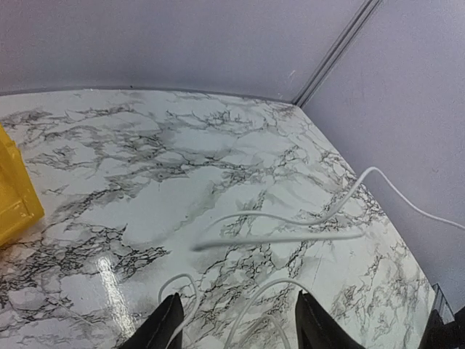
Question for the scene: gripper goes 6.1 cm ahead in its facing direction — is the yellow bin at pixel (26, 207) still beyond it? yes
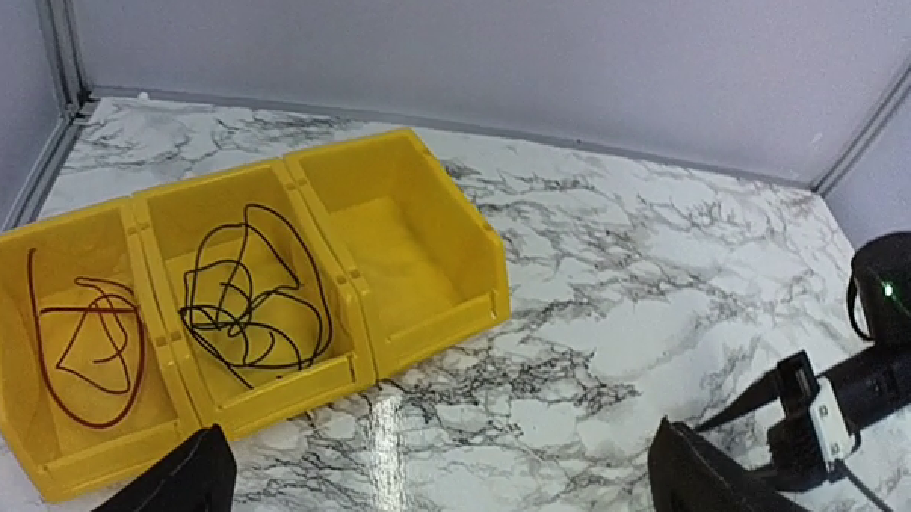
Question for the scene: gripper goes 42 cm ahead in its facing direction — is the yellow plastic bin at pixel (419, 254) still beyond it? no
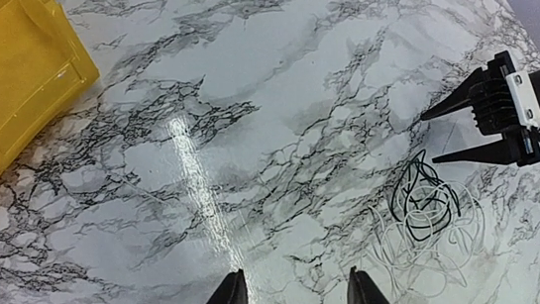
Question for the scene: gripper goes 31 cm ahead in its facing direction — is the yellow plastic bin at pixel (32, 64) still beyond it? no
